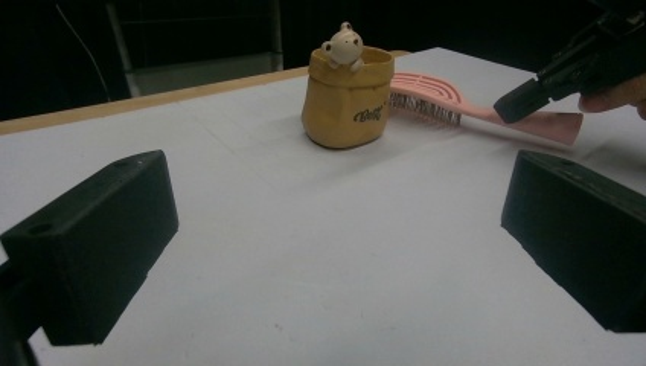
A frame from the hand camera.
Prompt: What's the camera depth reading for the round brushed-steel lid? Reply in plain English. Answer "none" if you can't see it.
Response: none

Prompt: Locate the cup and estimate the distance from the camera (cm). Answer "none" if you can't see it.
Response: [348, 96], 28.3 centimetres

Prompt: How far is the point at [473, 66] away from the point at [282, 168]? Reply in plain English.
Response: Best guess: 45.8 centimetres.

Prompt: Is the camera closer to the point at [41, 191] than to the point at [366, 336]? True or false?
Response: False

